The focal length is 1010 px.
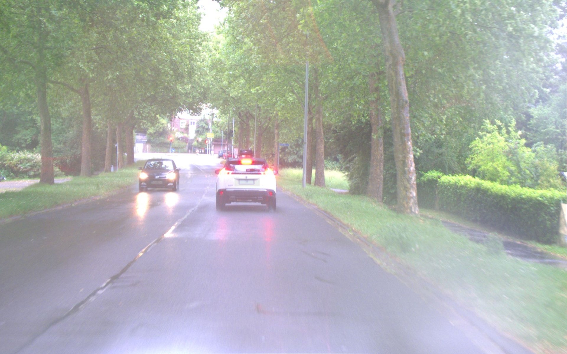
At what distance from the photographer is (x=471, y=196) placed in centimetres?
4898

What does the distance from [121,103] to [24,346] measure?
61618 millimetres

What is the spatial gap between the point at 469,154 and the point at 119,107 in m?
25.9

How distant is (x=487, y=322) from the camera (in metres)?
9.29

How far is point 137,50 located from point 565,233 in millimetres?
19783

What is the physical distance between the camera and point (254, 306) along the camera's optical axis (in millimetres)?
10340

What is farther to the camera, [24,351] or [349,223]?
[349,223]

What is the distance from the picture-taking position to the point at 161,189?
152 feet

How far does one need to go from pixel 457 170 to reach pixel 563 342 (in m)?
54.5

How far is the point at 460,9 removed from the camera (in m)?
26.2

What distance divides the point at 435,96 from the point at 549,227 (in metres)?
6.19

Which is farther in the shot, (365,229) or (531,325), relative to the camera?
(365,229)

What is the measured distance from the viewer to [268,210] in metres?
27.4

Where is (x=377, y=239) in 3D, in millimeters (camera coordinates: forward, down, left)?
(18322, 1187, -1734)

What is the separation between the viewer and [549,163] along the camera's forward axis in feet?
148

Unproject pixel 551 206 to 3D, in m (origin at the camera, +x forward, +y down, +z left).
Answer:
(35.57, 1.15, -9.48)

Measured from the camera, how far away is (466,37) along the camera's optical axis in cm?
2900

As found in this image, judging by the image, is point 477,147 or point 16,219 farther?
point 477,147

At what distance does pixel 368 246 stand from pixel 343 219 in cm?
731

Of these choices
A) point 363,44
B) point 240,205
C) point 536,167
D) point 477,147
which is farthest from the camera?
point 477,147

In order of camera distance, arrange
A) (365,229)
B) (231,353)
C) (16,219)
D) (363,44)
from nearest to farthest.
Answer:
(231,353)
(365,229)
(16,219)
(363,44)

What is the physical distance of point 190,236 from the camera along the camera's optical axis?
18.4 meters

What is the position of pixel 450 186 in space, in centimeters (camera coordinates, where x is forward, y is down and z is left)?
(5440, 70, -908)
